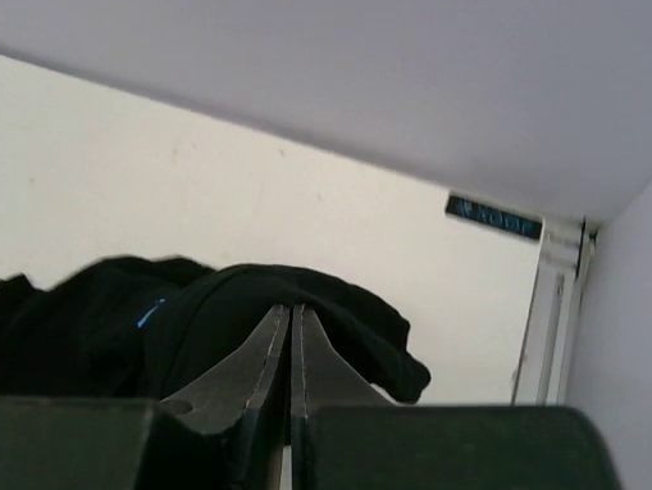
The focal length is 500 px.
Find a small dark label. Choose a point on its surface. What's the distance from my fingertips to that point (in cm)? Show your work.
Where the fingertips would meet: pixel (292, 317), depth ≈ 14.9 cm
Small dark label: pixel (463, 208), depth ≈ 58.7 cm
Forward = object depth - fingertip depth = 58.7 - 14.9 = 43.8 cm
Right of the fingertips ≈ 18.1 cm
Down from the fingertips ≈ -7.9 cm
Total distance = √(forward² + right² + down²) = √(43.8² + 18.1² + (-7.9)²) = 48.0 cm
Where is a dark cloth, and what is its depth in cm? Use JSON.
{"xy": [136, 304], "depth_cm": 46.6}
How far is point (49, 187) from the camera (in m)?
0.602
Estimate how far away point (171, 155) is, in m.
0.624
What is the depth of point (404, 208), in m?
0.587
